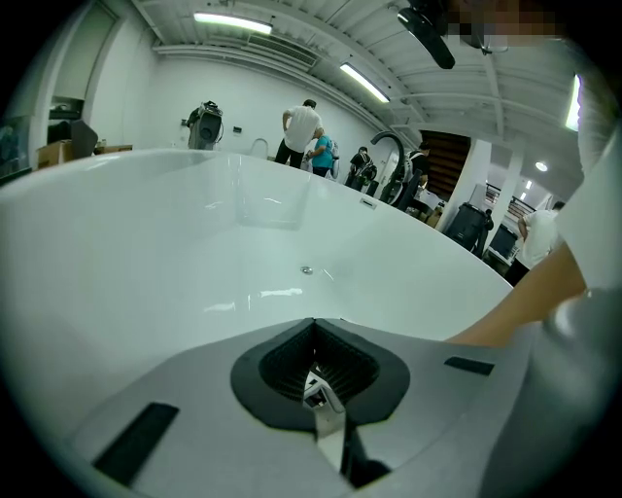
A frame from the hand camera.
Find the distance between the small round metal fitting at (306, 269) and the camera. (Unit: centimeters) Leave out the unit. -> 76.6
How long would a straight line from the small round metal fitting at (306, 269) to point (295, 190) be? (Unit: centimeters) Leave out the unit. -> 65.7
From the viewpoint of this shot, is point (264, 125) under 100 cm away? -> no
What is the depth value of point (414, 302)? (Unit: centimeters) Leave out the unit. -> 44.5
From this vantage point, how far off is point (402, 222)? (Unit: centimeters) Leave out the unit. -> 51.8
